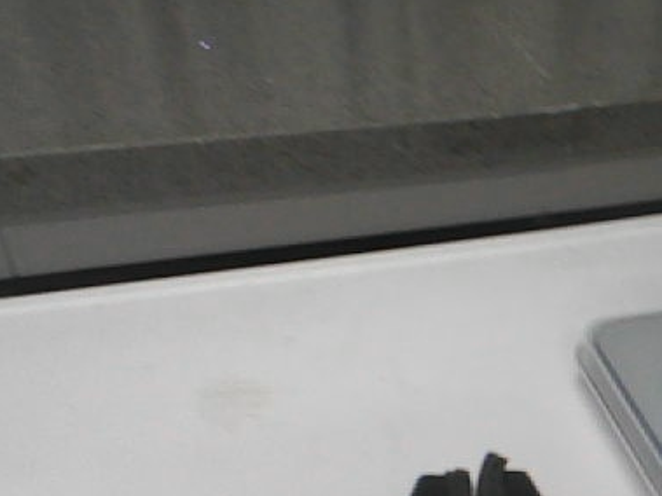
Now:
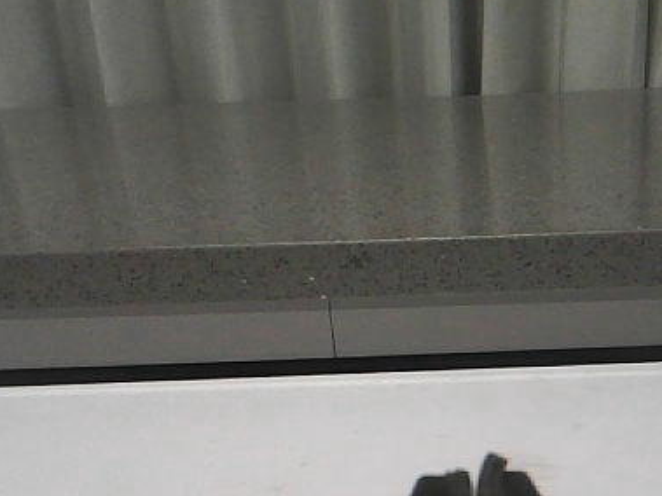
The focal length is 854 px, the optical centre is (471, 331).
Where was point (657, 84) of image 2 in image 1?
out of view
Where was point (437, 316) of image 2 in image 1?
[125, 226]
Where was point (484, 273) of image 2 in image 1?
[171, 181]
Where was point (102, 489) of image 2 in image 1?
out of view
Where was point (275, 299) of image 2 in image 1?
out of view
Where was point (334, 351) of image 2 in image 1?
[12, 270]
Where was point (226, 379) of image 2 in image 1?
out of view
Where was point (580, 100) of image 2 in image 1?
out of view
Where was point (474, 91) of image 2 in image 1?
out of view
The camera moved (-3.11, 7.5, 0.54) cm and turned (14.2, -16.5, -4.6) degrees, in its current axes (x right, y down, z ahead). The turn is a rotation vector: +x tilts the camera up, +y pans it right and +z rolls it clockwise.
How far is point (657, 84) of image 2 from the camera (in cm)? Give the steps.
Match in image 1: out of view, so can't triangulate
Depth by eye ≈ 114.0 cm
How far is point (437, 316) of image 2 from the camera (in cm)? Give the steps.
Match in image 1: (125, 226)
Lens distortion: small
Without the rotation = (125, 226) rotated by (-14.2, 16.5, 4.6) degrees = (390, 424)
Parallax in y = 424 - 316 = 108 px
Pixels from centre = 424 - 331 = 93 px
Depth = (focal length × move down - pixels from centre × move ahead) / parallax = (854 × 7.5 - 93 × 0.54) / 108 = (6405 - 50.22) / 108 = 6354.78 / 108 = 58.8 cm
